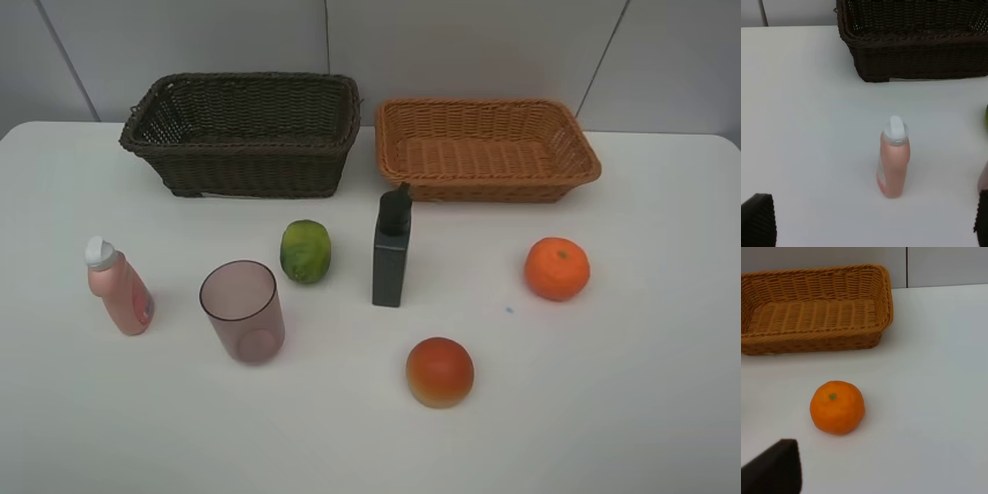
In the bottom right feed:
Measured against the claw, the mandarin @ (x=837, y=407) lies left.
